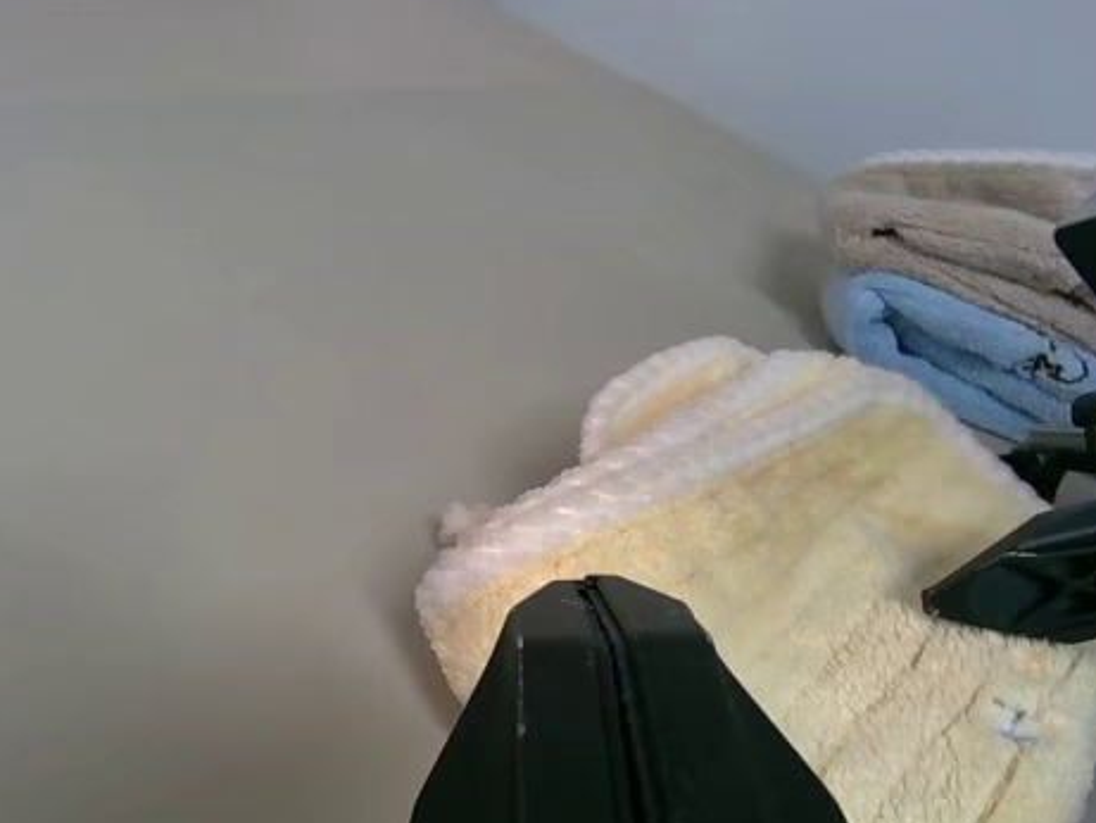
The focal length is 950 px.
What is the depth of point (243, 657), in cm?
17.8
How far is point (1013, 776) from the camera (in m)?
0.19
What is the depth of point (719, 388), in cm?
23.4
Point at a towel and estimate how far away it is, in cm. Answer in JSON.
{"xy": [788, 491], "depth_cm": 22.1}
